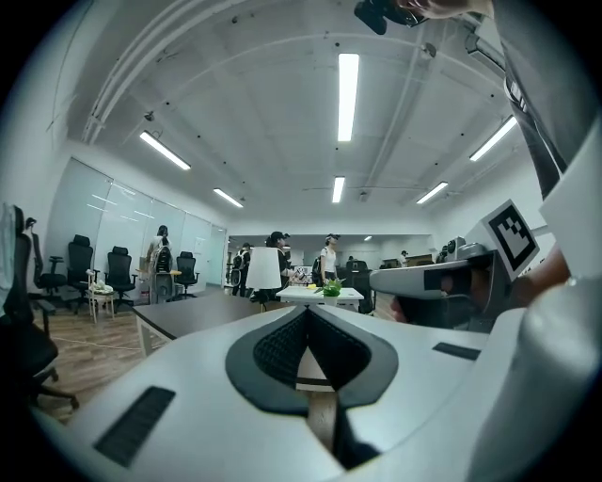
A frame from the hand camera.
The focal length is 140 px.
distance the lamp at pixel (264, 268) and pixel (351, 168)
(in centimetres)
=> Around 394.2 cm
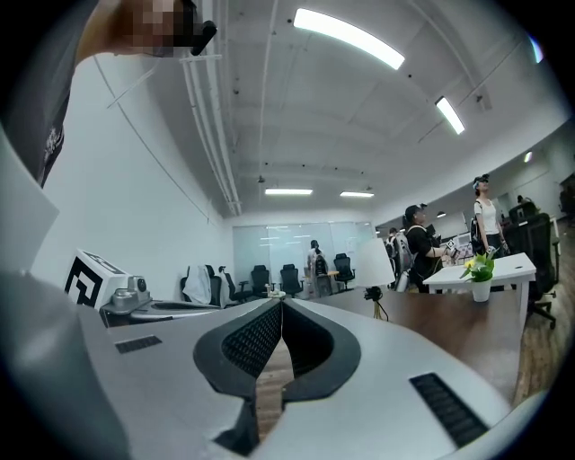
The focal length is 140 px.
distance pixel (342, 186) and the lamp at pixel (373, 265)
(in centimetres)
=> Around 484.2 cm
